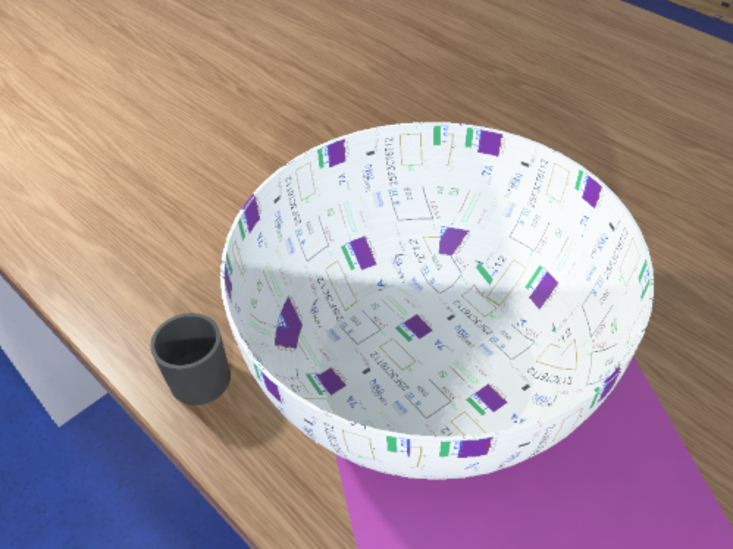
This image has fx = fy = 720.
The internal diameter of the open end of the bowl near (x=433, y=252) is 228 mm.
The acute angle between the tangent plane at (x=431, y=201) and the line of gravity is 23 degrees.
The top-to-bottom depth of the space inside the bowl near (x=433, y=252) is 104 mm.
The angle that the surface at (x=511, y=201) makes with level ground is 72 degrees.
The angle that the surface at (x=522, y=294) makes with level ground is 47 degrees.
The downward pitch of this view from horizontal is 48 degrees.
